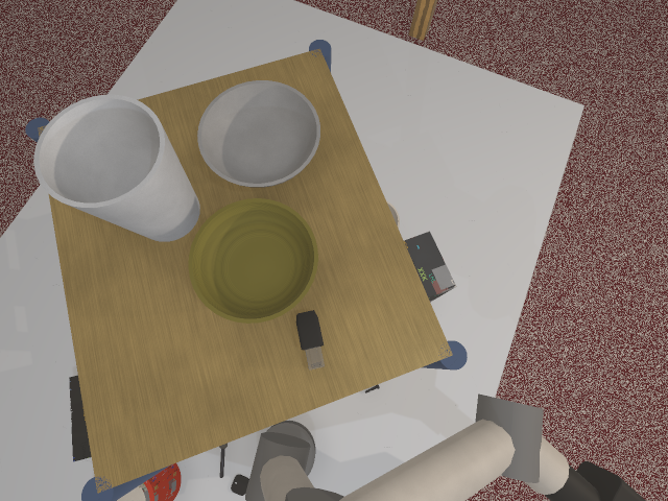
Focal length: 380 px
Between the bowl at (259, 134) and the key at (240, 484), how much farther out is the latter (metres)? Digits only.

0.286

What's the range from the camera to the cup at (114, 163) (metres)? Digits only.

0.276

Estimate how far from the lens the spot at (321, 360) is. I need it in metres. Digits only.

0.274

From the camera's viewpoint, is the plug at (310, 338) closer in than the spot at (75, 496)?

yes

Quick one: the spot at (90, 262) nearer the lens than the spot at (314, 415)?

yes

How far apart are the key at (240, 484) and the cup at (114, 163) in real space, point to point (metres)? Digits only.

0.567

